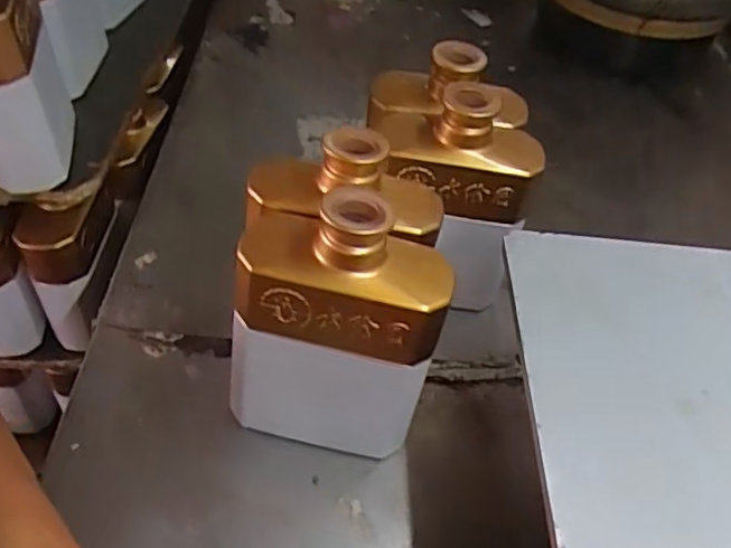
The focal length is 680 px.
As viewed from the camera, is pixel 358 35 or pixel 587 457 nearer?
pixel 587 457

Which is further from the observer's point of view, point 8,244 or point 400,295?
point 8,244

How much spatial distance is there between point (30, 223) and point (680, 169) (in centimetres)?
80.4

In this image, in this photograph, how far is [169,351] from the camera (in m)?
0.467

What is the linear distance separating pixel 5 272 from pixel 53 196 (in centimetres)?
10.8

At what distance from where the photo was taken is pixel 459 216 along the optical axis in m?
0.468

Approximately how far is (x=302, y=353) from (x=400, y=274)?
0.070 m

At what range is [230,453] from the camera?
1.361ft

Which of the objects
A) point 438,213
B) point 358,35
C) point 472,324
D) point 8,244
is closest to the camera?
point 438,213

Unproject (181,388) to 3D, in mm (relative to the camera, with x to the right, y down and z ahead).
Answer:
(-121, 75, 449)

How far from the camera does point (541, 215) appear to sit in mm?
451

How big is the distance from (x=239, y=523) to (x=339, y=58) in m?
0.600

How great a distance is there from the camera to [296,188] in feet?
1.280

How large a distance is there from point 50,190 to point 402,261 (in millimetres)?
318

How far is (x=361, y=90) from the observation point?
81.5 cm

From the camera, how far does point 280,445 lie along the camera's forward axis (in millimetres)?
422

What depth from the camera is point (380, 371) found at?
37.0 cm

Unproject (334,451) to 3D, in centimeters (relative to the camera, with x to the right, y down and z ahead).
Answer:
(-1.9, 11.0, 42.3)

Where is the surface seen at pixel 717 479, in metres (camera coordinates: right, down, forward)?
(0.218, 0.127, 0.423)

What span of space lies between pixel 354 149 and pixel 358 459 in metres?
0.189

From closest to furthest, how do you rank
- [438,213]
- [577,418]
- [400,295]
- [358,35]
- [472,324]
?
1. [400,295]
2. [438,213]
3. [577,418]
4. [472,324]
5. [358,35]

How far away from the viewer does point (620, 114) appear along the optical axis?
0.854m

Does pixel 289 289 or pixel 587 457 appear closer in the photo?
pixel 289 289
